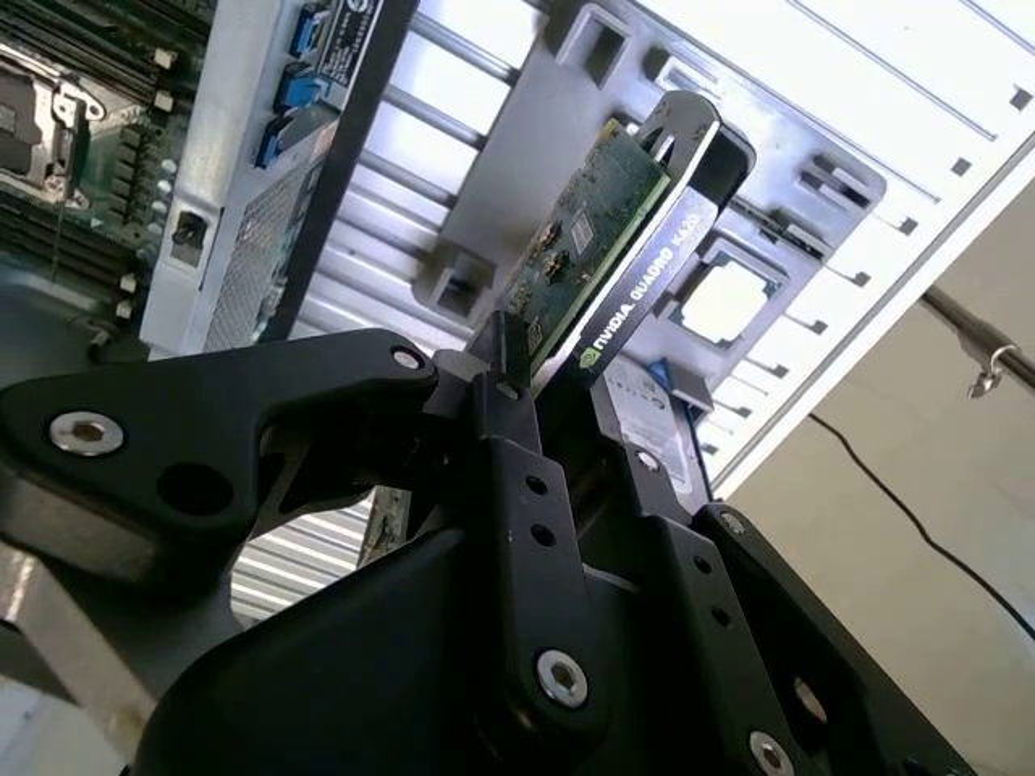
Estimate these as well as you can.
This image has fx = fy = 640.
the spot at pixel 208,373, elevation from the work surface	32 cm.
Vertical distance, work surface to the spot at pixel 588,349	27 cm.
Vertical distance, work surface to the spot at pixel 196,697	36 cm.
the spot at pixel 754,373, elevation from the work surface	0 cm.
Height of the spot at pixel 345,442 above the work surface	30 cm.
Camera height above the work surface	38 cm.
